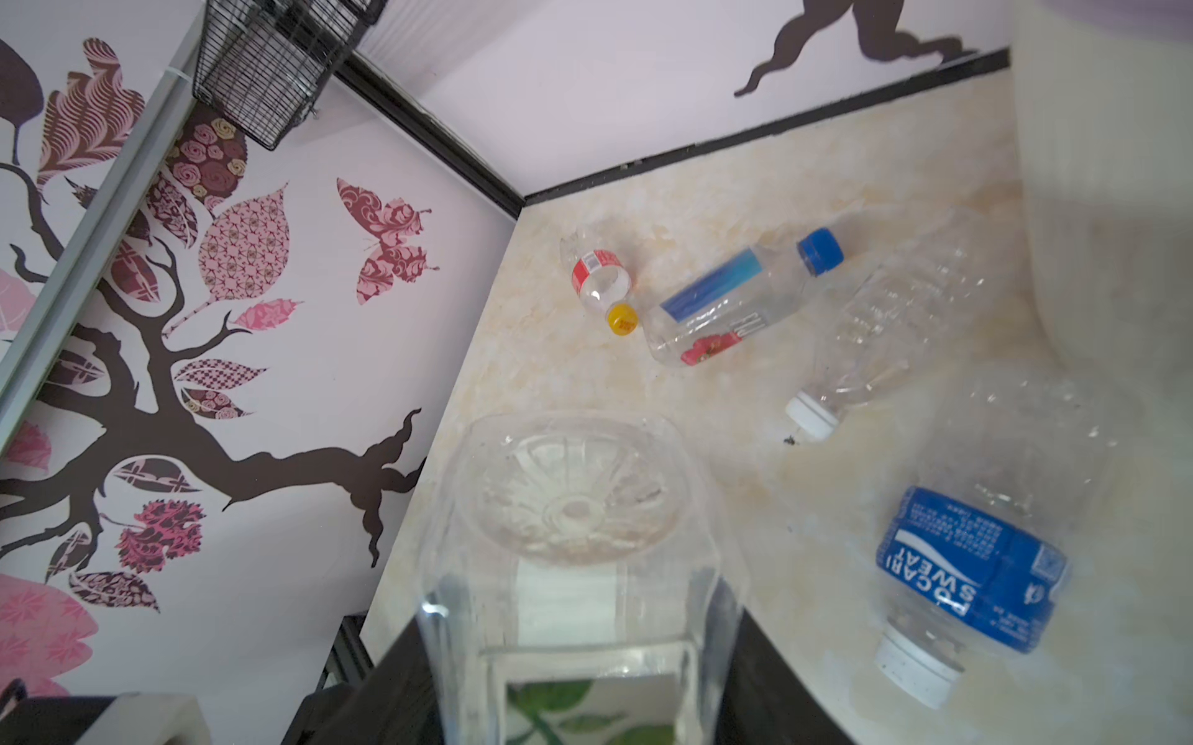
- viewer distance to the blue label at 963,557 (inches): 7.6
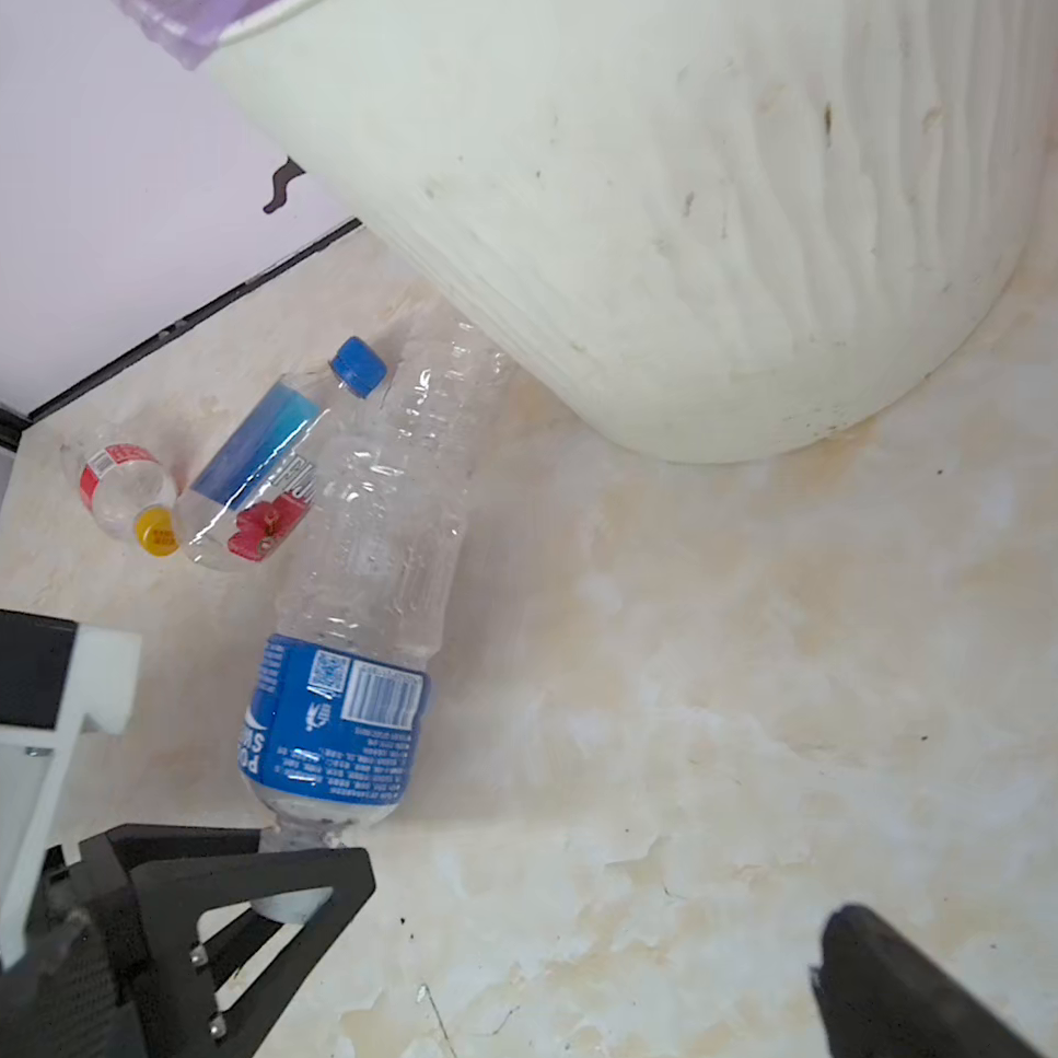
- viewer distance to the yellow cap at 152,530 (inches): 20.4
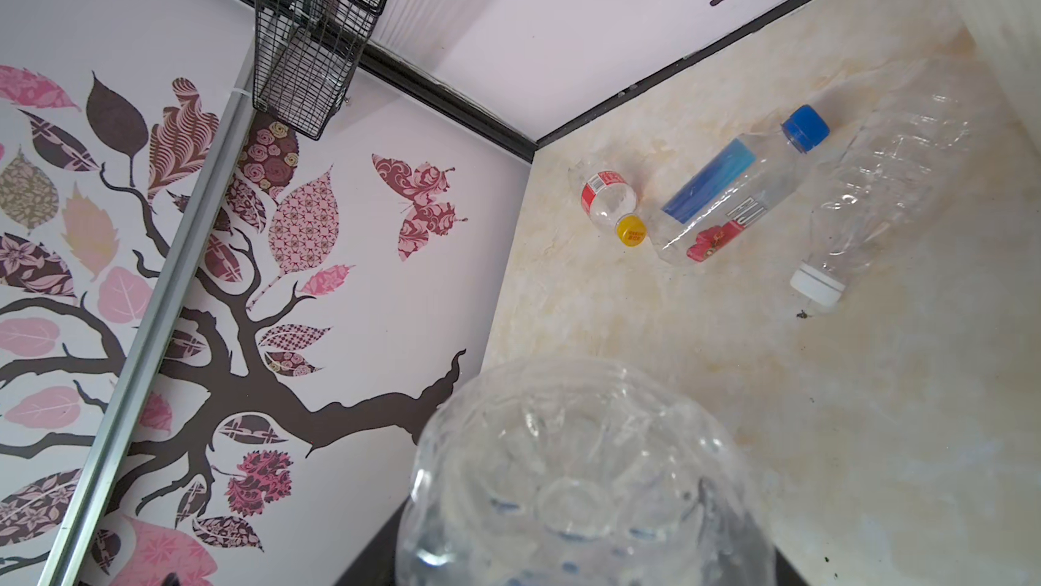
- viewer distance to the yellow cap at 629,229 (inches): 18.0
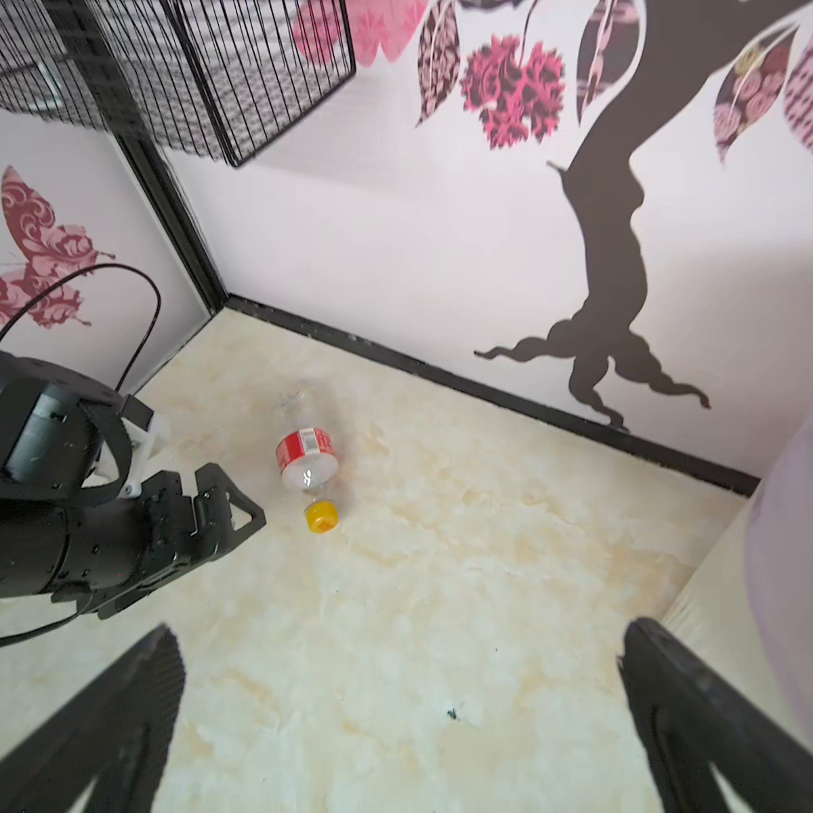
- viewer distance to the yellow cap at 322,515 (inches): 17.7
